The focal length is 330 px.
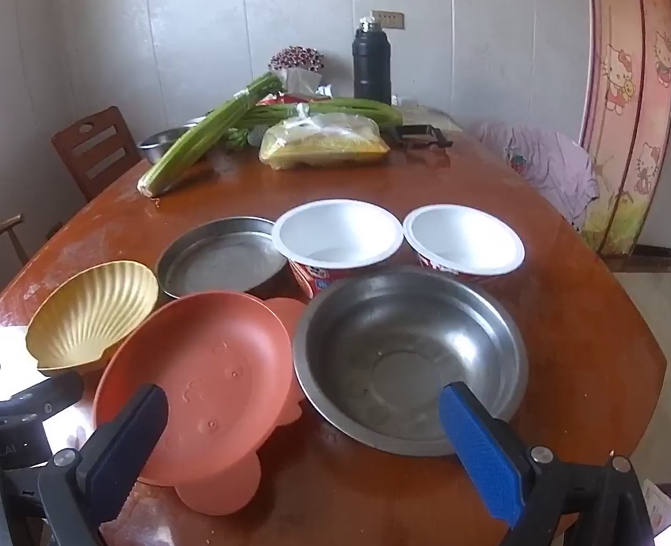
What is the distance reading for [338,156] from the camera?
1.703 feet

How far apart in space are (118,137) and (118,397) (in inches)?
54.04

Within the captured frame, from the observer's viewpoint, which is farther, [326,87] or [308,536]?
[326,87]

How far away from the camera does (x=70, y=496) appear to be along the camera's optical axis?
0.041 m

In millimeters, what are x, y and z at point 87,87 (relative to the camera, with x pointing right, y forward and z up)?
(-1080, 988, 869)

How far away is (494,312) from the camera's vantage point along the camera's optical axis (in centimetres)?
21.0

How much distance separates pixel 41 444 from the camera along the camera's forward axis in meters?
0.078

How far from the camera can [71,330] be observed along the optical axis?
24.3cm

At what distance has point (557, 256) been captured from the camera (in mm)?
337

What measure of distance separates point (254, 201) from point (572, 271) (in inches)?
16.72

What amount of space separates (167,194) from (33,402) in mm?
467

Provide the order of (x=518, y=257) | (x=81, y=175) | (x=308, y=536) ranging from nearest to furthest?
(x=308, y=536) → (x=518, y=257) → (x=81, y=175)

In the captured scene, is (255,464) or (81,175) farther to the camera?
(81,175)

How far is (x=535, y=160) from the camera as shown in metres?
1.147

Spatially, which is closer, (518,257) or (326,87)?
(518,257)

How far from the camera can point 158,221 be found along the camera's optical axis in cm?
41.9

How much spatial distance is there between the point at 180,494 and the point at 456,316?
0.696 ft

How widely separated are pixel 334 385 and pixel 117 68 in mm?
1530

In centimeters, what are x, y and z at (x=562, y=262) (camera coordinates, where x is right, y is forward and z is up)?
(27.5, 32.8, 1.6)

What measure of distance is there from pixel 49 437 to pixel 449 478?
0.292 metres

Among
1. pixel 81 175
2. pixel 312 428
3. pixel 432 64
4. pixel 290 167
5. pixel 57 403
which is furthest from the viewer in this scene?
pixel 432 64

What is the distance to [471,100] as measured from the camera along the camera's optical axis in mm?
1167

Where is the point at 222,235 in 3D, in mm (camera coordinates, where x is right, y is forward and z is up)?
(-129, 361, 44)
